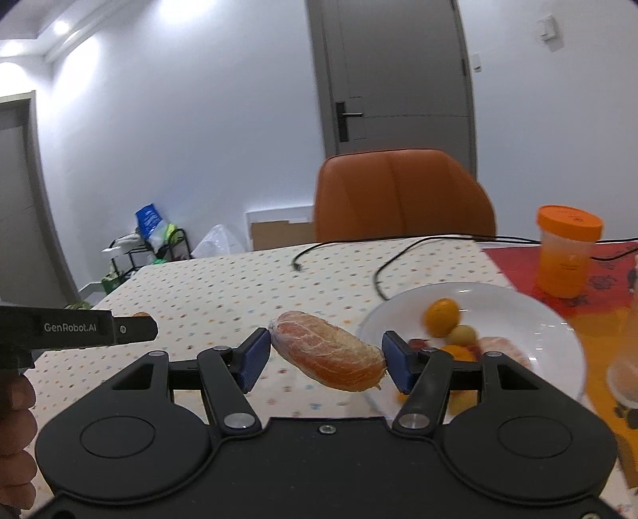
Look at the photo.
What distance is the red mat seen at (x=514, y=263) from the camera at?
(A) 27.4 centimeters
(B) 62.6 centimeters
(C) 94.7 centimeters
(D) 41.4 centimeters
D
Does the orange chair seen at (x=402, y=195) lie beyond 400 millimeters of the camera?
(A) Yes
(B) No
A
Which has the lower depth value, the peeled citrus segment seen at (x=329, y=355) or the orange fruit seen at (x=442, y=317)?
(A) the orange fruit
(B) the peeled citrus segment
B
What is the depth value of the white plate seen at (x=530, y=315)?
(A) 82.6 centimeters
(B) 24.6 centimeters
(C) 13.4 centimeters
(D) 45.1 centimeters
B
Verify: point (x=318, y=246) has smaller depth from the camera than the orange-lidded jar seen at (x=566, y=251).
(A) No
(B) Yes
A
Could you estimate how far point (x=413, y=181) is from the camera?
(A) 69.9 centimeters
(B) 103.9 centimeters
A
